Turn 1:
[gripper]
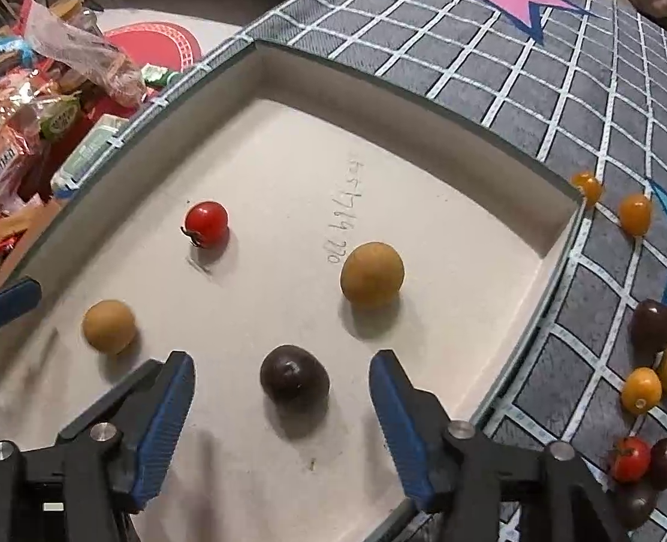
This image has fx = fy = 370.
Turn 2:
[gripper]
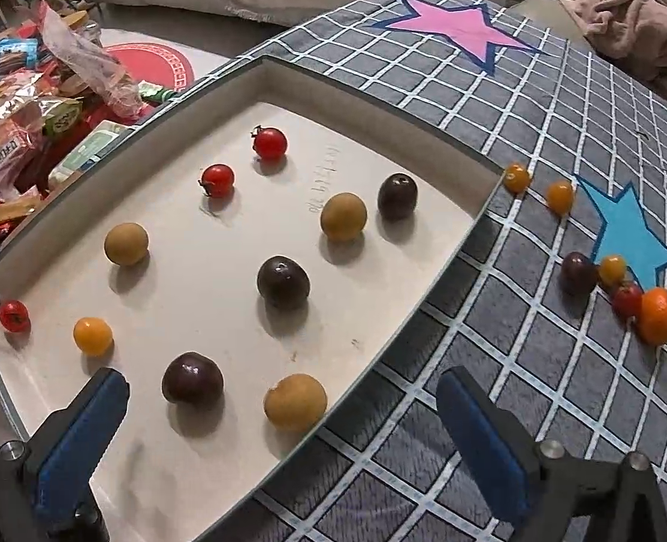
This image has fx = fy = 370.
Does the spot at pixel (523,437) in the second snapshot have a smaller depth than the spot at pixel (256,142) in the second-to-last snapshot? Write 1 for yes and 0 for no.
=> 1
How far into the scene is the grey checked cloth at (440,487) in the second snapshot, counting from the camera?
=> 0.152 meters
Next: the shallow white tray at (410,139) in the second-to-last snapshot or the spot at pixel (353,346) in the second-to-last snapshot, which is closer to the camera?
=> The spot at pixel (353,346) in the second-to-last snapshot
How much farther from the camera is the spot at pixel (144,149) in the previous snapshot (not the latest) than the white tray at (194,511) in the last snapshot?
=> 0.045 meters
